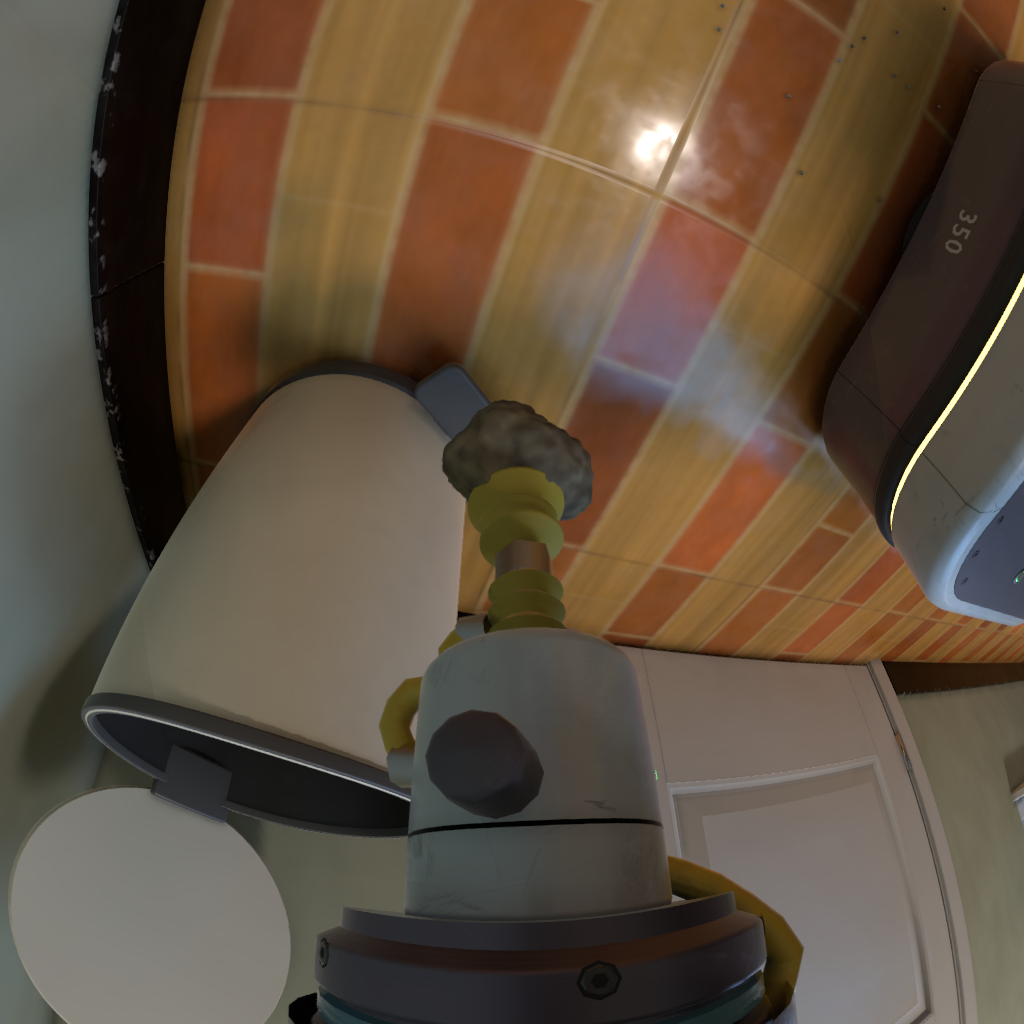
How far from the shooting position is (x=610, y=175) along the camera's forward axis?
12.04 inches

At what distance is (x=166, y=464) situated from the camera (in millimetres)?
448

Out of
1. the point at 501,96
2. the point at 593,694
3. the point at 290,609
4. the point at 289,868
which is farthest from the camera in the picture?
the point at 289,868

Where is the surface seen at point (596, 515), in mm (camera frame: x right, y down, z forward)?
(98, 4, 549)

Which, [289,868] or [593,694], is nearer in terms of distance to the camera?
[593,694]

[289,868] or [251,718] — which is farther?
[289,868]

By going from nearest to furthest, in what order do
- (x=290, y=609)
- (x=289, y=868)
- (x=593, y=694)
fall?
(x=593, y=694) < (x=290, y=609) < (x=289, y=868)

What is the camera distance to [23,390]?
7.94 inches

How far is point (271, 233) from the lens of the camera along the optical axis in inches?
12.73

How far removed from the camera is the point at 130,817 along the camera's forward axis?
0.738 ft

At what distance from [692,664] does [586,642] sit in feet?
2.53

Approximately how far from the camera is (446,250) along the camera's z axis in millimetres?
348

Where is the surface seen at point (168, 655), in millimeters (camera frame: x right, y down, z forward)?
(-164, 69, 180)

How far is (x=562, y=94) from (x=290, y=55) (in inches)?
8.59

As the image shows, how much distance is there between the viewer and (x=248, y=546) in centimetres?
23.6

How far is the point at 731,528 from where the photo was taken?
0.57 m

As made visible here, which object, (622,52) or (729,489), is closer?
(622,52)

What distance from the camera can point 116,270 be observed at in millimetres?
257

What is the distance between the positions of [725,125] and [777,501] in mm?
435

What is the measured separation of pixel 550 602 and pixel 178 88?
1.568 feet

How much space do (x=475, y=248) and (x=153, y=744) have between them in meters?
0.47

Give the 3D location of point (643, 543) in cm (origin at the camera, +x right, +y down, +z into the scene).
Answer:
(16.5, 4.0, 58.2)

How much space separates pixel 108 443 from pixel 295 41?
1.272 feet
